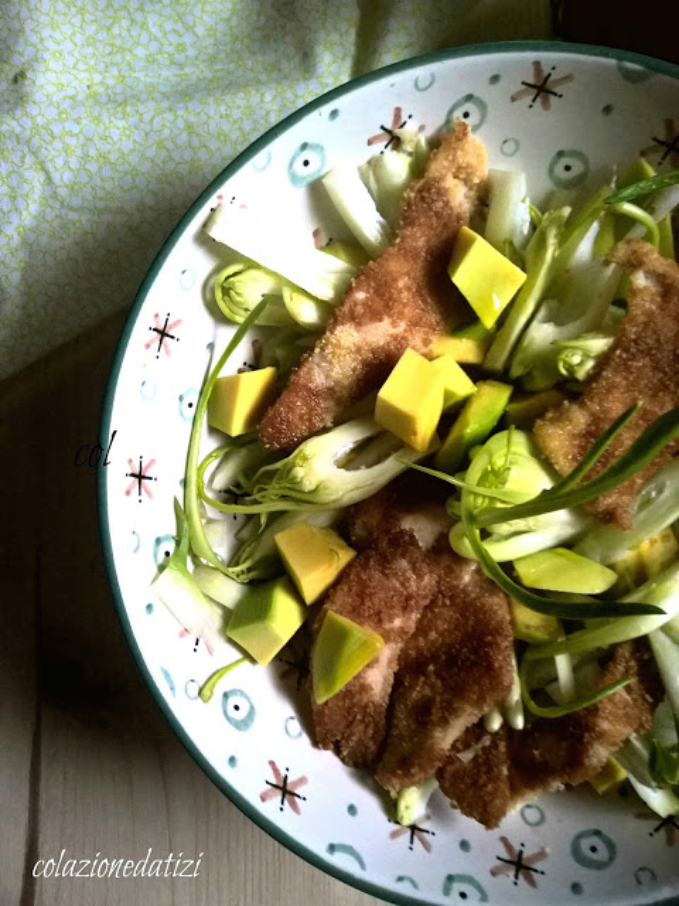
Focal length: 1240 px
Operator: Would a ruler show the yellow-green avocado chunk at (412, 401) as wider than 3 centimeters? Reply YES or NO.
Robot: NO.
Operator: Okay, and how long is the breaded chicken cutlet at (386, 297)? In centimetres, please. Use a full sentence.
Robot: The length of the breaded chicken cutlet at (386, 297) is about 11.2 centimeters.
